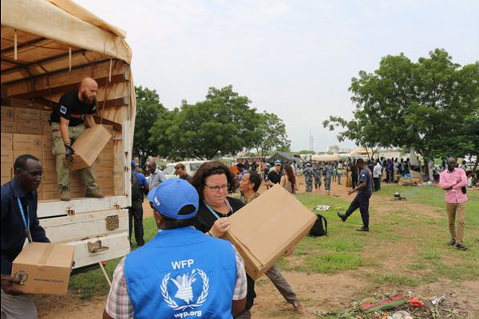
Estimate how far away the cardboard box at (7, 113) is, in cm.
473.4
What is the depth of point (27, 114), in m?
4.920
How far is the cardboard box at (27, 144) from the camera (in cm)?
406.6
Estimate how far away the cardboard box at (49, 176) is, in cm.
428.1
